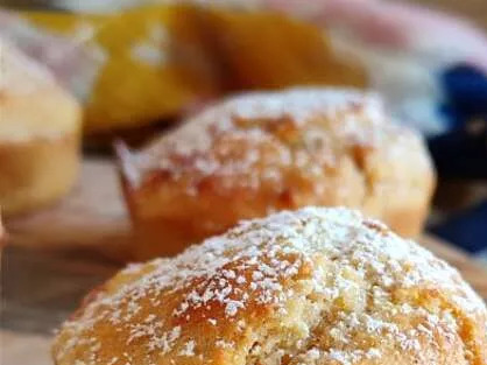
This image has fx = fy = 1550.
> The second muffin at column 276, row 166 — real length? (Unit: meters) Reply in plain English.
Around 0.070 metres long.
> I'd like the distance from the camera to the second muffin at column 276, row 166. (Unit: meters) Reply in plain English.
The second muffin at column 276, row 166 sits about 0.350 metres away.
